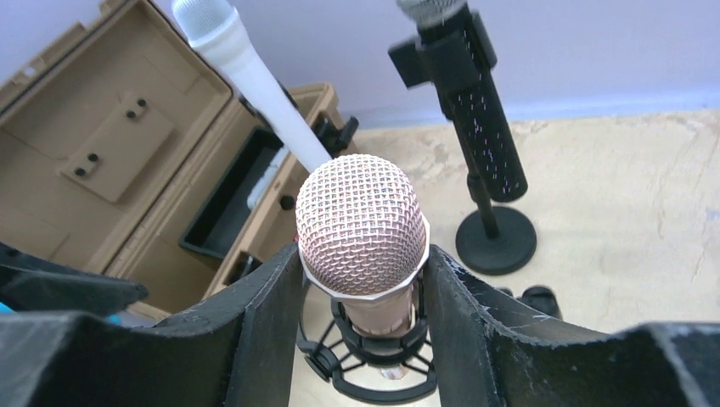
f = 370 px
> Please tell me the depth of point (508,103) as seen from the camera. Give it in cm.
around 65 cm
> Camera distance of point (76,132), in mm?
around 549 mm
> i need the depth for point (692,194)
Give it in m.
around 0.45 m
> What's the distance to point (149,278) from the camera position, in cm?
around 59 cm
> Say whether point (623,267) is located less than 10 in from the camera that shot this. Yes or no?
no
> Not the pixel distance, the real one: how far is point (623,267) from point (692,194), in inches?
around 5 in
